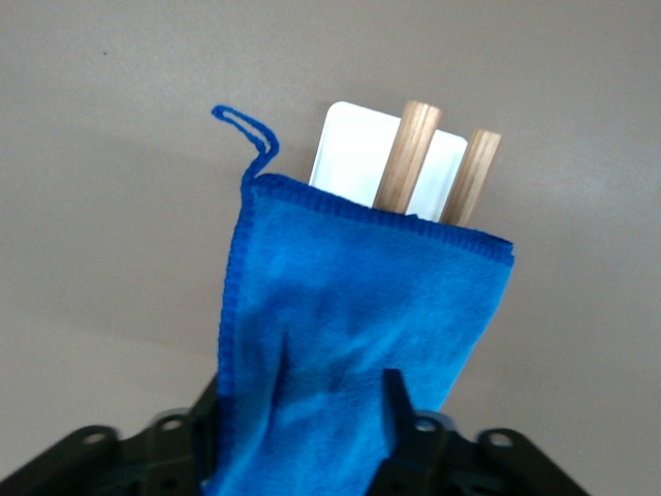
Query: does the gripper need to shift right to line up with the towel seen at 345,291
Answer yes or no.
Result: yes
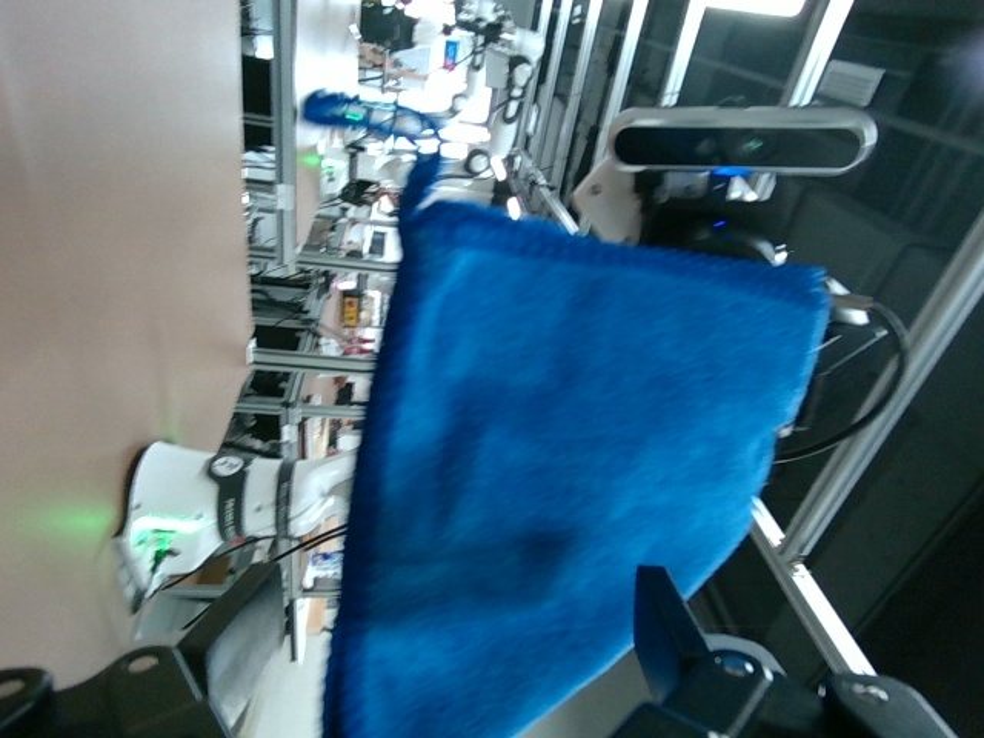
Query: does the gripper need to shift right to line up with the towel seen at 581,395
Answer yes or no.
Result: yes
